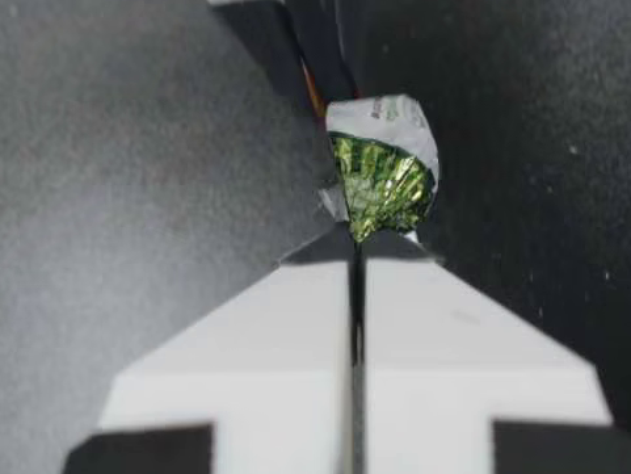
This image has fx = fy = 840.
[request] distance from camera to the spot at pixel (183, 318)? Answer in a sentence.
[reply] From where the picture was taken, the spot at pixel (183, 318) is about 36.1 centimetres away.
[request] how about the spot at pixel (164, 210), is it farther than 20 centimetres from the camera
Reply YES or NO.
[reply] YES.
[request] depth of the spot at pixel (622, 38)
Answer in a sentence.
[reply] In this image, the depth of the spot at pixel (622, 38) is roughly 34.3 centimetres.
